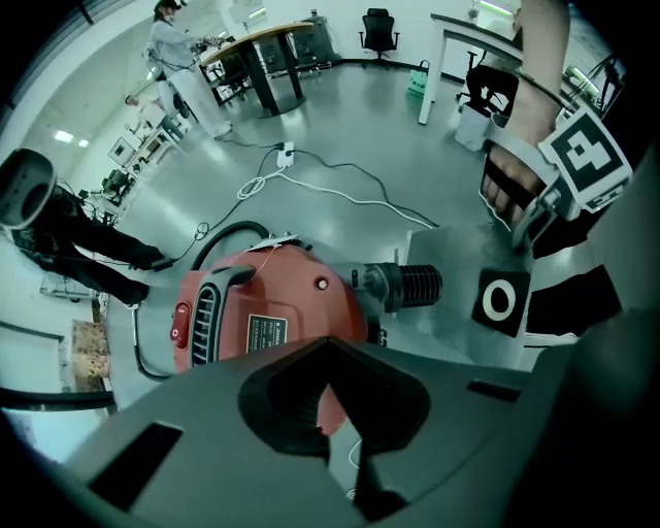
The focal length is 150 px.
Give a pixel on the floor, and its distance along the optical axis in metres.
<336, 221>, 0.652 m
